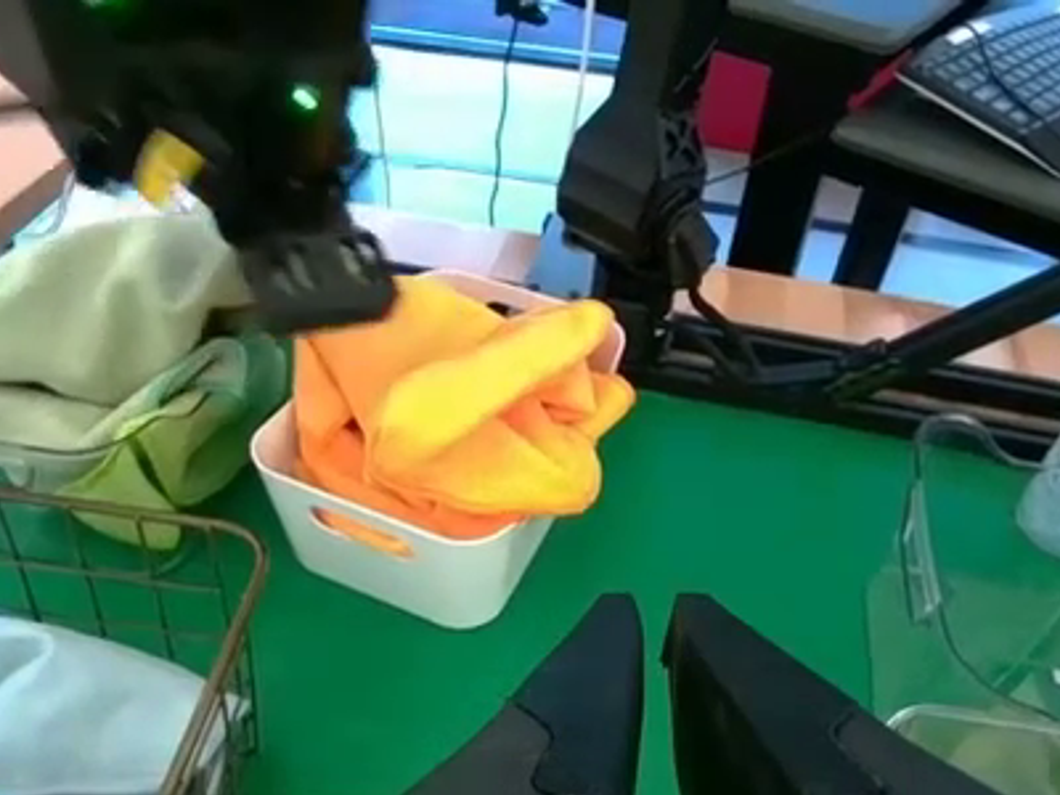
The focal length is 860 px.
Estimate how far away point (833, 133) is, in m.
0.78
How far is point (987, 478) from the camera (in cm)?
55.3
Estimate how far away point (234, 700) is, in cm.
33.8
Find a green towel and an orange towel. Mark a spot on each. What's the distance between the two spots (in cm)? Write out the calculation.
Green towel: at (83, 367), depth: about 39.4 cm
Orange towel: at (454, 409), depth: about 37.5 cm
Offset across the image: about 17.5 cm
Depth offset = 39.4 - 37.5 = 1.9 cm
Straight-line distance = sqrt(offset across the image^2 + depth offset^2) = sqrt(17.5^2 + 1.9^2) = 17.6 cm
